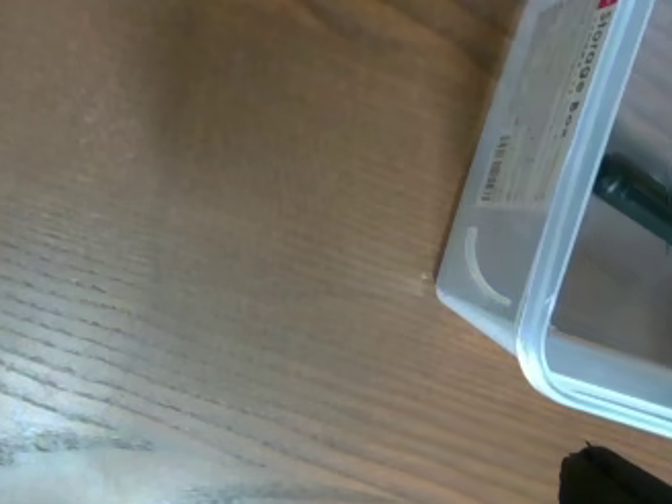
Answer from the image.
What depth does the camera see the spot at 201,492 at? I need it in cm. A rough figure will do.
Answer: Close to 28 centimetres.
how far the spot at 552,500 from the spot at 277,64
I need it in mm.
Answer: Just about 233 millimetres.
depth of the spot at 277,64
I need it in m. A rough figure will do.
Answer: 0.27 metres.
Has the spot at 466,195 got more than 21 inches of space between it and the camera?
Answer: No
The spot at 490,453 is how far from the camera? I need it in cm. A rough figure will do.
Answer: Roughly 31 centimetres.
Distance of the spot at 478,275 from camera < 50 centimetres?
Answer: Yes
